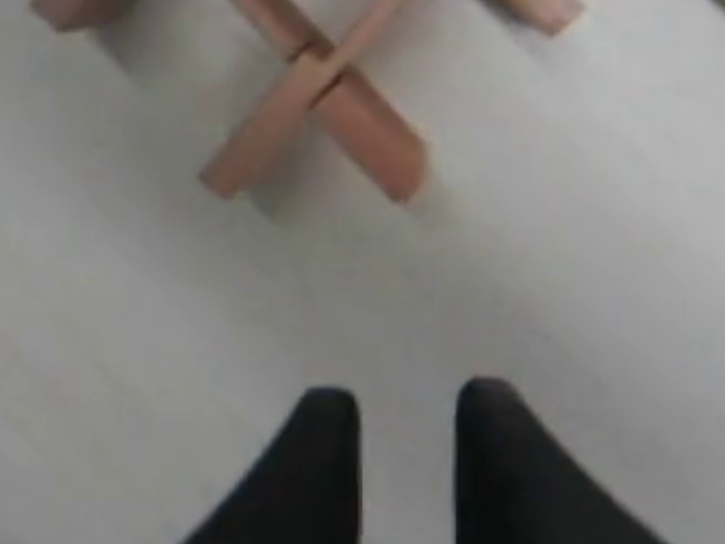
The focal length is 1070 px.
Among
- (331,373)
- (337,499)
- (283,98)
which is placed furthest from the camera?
(331,373)

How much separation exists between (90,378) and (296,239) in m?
0.04

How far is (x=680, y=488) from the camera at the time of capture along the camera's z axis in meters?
0.18

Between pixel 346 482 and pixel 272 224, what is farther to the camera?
pixel 272 224

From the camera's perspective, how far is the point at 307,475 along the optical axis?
0.311ft

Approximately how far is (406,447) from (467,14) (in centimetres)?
7.3

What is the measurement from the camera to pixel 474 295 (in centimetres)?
17.6

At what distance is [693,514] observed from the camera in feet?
0.61

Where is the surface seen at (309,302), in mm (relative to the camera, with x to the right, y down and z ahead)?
(-9, 5, 178)

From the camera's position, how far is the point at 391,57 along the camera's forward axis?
16.7 centimetres

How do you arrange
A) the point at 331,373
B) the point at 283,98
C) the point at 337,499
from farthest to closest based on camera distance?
the point at 331,373 > the point at 283,98 > the point at 337,499

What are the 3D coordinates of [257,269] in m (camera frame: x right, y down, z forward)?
(-0.017, 0.000, 0.177)

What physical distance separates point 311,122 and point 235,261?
0.03 meters

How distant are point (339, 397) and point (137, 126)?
0.247 feet

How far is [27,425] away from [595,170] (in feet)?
0.34

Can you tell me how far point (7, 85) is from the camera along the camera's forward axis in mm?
170

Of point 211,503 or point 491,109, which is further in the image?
point 211,503

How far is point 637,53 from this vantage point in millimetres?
165

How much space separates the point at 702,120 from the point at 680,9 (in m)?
0.02

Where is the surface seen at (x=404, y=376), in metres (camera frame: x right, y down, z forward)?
(0.007, 0.017, 0.181)

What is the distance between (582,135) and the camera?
0.552 ft

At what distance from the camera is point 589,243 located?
17.3cm

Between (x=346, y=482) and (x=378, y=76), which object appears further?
(x=378, y=76)
